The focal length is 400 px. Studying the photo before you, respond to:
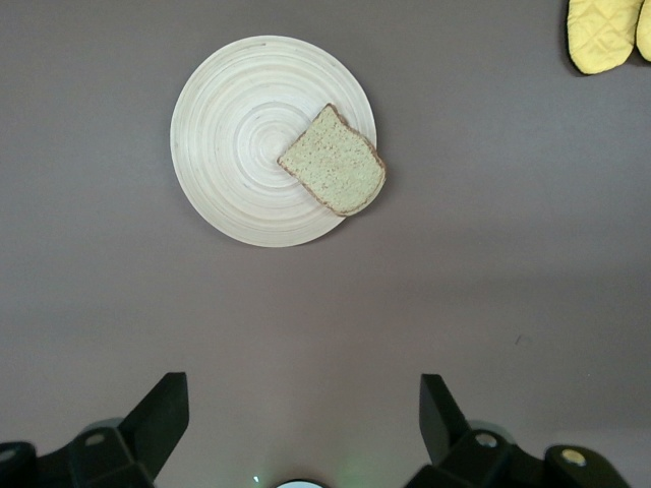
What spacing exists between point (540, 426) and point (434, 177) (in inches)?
18.52

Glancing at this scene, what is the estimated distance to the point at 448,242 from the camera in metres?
0.631

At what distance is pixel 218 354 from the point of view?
2.187ft

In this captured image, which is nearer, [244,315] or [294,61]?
[294,61]

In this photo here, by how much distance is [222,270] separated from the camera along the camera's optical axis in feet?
2.120

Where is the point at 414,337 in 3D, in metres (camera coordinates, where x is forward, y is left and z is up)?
(0.656, -0.143, -0.148)

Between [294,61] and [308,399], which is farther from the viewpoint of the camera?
[308,399]

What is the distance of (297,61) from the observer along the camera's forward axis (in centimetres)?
56.6

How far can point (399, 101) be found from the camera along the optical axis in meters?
0.601

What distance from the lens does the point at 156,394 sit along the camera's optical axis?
13.0cm

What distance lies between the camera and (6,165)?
62.1cm

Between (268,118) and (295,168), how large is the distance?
0.297 feet

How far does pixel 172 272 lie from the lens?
0.647 metres

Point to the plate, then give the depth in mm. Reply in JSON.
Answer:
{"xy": [229, 133], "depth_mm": 595}

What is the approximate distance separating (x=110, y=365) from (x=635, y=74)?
3.137ft

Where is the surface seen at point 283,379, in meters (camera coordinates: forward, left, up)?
(0.672, 0.078, -0.224)

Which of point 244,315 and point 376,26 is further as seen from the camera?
point 244,315

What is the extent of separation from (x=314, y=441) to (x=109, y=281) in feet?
1.461
